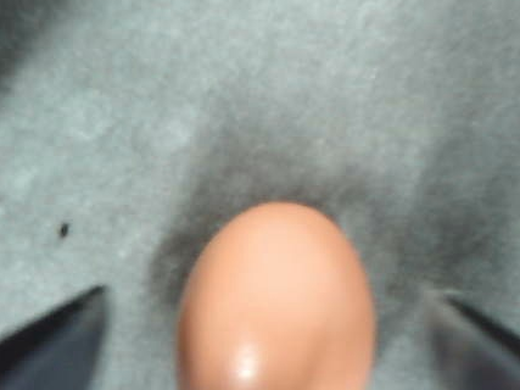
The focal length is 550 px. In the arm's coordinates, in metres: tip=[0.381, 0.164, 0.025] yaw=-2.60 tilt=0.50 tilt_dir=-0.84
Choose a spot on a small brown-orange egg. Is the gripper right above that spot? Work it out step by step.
Small brown-orange egg: at (277, 329)
Spot straight below the gripper: (277, 299)
Gap right in the picture ≈ 0.002 m
Gap up in the picture ≈ -0.004 m
Picture right, in the arm's axes = (cos(yaw), sin(yaw)) = (cos(-2.60), sin(-2.60)) = (-0.857, -0.516)
Picture up, in the arm's axes = (-sin(yaw), cos(yaw)) = (0.516, -0.857)
Move = gap right × picture right + gap up × picture up = 0.002 × (-0.857, -0.516) + (-0.004) × (0.516, -0.857) = (-0.004, 0.002) m
Target = tip + move = (0.381, 0.164) + (-0.004, 0.002) = (0.377, 0.166) m
Distance to move = √((-0.004)² + 0.002²) = 0.004 m
Lined up (within 0.02 m)? 0.004 < 0.02, so yes
